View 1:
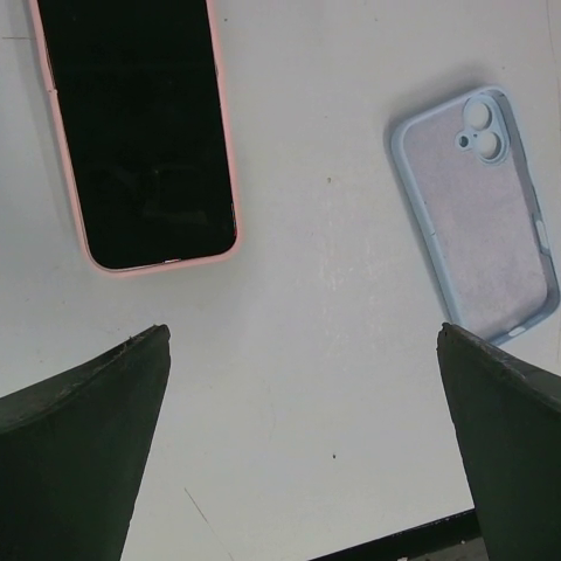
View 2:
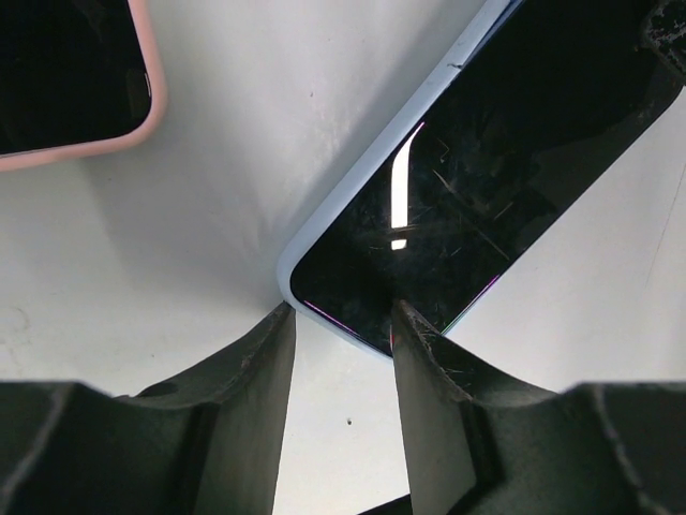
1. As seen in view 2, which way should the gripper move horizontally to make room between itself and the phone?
left
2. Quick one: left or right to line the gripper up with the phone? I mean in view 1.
left
